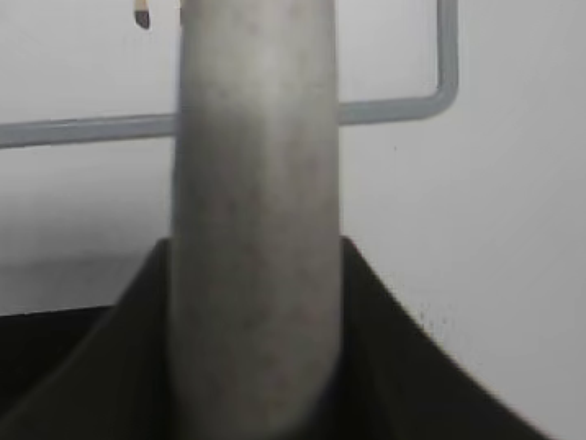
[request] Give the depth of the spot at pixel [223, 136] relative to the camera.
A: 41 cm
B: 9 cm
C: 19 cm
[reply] B
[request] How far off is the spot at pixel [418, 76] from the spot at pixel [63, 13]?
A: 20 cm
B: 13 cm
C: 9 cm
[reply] B
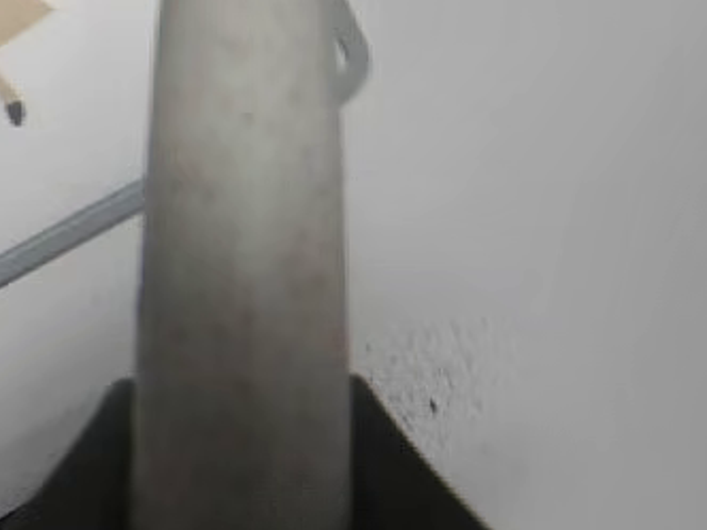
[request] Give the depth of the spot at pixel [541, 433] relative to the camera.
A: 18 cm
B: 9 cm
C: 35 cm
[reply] C
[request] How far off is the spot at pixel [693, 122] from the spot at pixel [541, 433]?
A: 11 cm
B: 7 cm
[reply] A
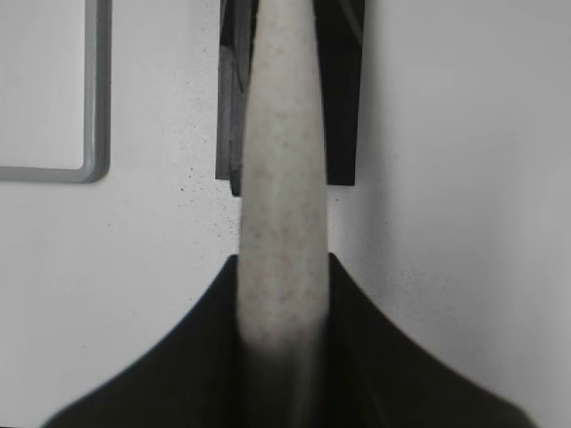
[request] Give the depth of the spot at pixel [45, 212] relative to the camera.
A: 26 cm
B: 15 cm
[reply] A
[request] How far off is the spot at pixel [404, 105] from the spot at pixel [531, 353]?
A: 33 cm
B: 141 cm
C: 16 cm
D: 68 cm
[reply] C
